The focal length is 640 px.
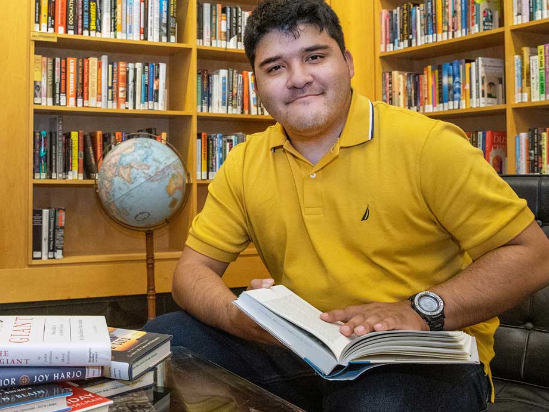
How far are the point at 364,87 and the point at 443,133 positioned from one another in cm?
269

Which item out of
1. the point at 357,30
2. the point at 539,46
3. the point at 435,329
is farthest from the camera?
the point at 357,30

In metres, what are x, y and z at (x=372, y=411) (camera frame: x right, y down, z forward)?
(0.17, 0.36, 1.12)

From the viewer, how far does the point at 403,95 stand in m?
3.93

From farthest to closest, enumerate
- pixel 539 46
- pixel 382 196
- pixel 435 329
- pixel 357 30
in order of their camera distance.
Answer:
pixel 357 30, pixel 539 46, pixel 382 196, pixel 435 329

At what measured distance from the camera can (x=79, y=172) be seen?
138 inches

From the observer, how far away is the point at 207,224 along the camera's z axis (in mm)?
1725

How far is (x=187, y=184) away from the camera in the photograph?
333 centimetres

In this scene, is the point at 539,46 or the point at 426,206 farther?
the point at 539,46

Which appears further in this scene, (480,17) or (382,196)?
(480,17)

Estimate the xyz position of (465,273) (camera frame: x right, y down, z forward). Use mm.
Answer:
(399, 141, 1354)

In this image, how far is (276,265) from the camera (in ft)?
5.53

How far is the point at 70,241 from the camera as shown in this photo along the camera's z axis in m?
3.79

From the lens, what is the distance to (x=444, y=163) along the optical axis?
4.67ft

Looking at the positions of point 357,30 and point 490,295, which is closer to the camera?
point 490,295

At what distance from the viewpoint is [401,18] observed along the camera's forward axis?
12.9 feet

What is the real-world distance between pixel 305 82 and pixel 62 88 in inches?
87.4

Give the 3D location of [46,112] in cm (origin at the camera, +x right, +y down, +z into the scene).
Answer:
(-126, -52, 351)

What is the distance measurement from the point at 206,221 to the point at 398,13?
2705 mm

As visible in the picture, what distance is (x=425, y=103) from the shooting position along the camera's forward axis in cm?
381

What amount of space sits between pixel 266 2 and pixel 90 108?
202cm

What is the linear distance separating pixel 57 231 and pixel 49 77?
0.84 metres

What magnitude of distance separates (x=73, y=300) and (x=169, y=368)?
229 centimetres
